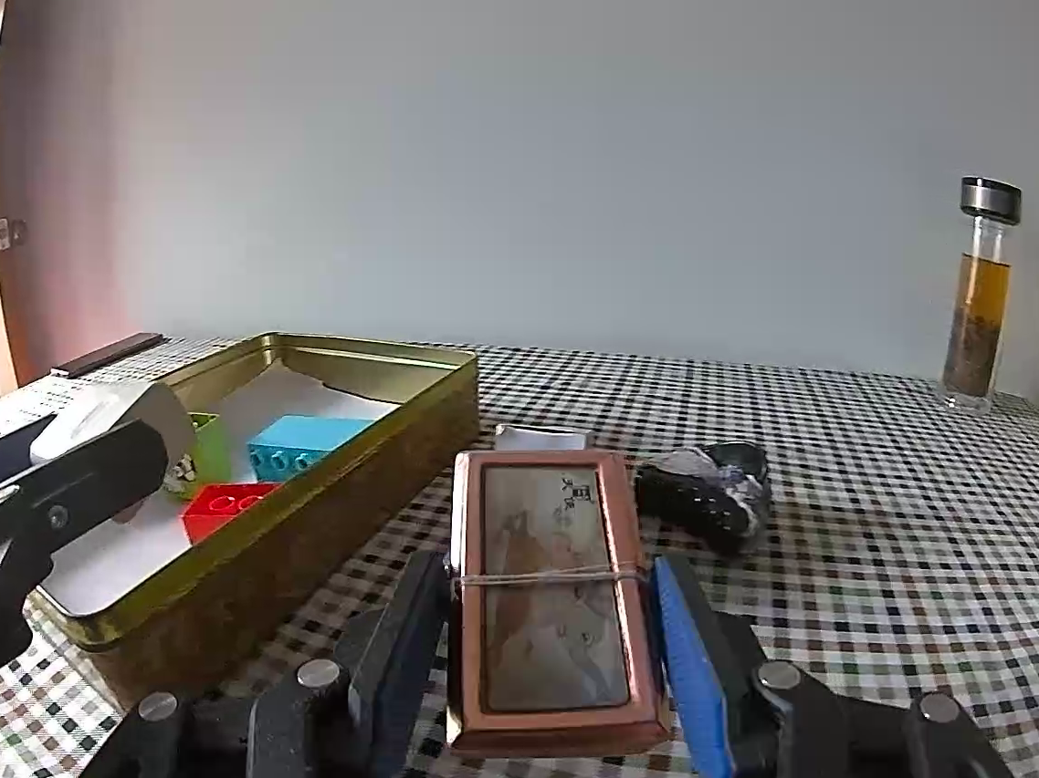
Q: How far away does the tin sit from the point where this was shot? (in centimetres)
A: 21.3 centimeters
Q: I'd like the distance from the camera to the copper-framed picture box. (in centimetres)
A: 10.8 centimeters
Q: Quick one: is the copper-framed picture box under 8.8 centimeters wide? Write 1 for yes and 0 for no.
A: 1
